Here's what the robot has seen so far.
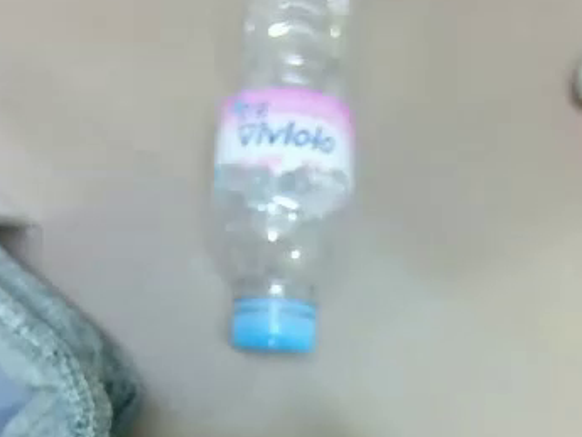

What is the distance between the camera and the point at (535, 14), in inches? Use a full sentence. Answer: The point at (535, 14) appears at a camera distance of 12.9 in.
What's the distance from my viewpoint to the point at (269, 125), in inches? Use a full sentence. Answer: Looking through the camera, the point at (269, 125) is about 8.8 in away.
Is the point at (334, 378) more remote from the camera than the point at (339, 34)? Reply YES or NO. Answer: NO.
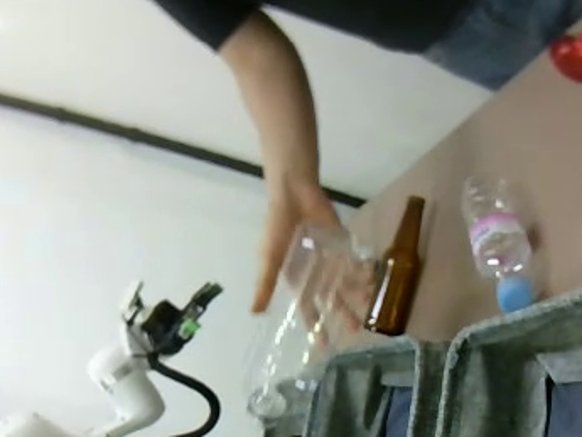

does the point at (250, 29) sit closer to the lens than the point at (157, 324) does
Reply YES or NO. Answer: YES.
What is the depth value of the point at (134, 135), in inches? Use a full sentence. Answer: The range from the camera to the point at (134, 135) is 72.3 in.
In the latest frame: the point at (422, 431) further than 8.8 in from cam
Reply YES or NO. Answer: YES.
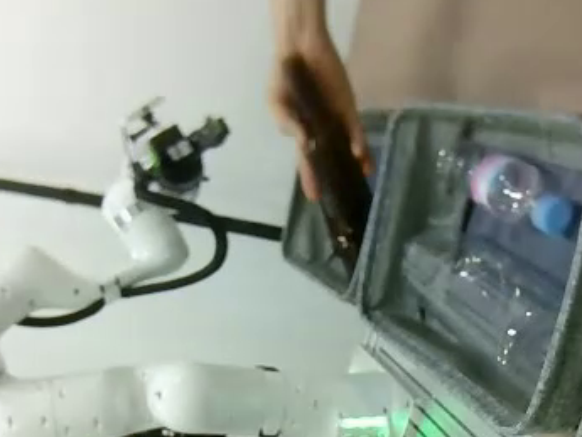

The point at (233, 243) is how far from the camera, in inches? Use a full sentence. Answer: The camera is separated from the point at (233, 243) by 56.0 in.
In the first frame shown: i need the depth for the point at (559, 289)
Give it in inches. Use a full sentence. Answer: The point at (559, 289) has a depth from the camera of 11.1 in.
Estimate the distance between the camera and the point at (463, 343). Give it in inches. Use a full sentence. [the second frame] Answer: The depth at the point at (463, 343) is 18.0 in.
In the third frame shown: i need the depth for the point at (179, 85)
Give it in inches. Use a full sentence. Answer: From where the picture was taken, the point at (179, 85) is about 52.9 in away.
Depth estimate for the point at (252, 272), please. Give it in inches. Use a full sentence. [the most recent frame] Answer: The z-distance from the camera to the point at (252, 272) is 57.6 in.
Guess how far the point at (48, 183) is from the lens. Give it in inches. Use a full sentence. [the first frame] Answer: The range from the camera to the point at (48, 183) is 10.0 in.
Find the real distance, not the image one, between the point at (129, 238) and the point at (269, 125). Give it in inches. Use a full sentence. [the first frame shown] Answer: In the real scene, the point at (129, 238) and the point at (269, 125) are separated by 3.1 in, point to point.
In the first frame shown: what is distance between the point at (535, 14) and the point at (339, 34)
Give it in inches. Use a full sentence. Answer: Measured in 3D, the distance from the point at (535, 14) to the point at (339, 34) is 5.0 in.
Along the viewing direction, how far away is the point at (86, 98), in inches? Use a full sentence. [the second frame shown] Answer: The camera is separated from the point at (86, 98) by 70.0 in.
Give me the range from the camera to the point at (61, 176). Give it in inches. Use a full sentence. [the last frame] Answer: Seen from the camera, the point at (61, 176) lies at a depth of 51.4 in.
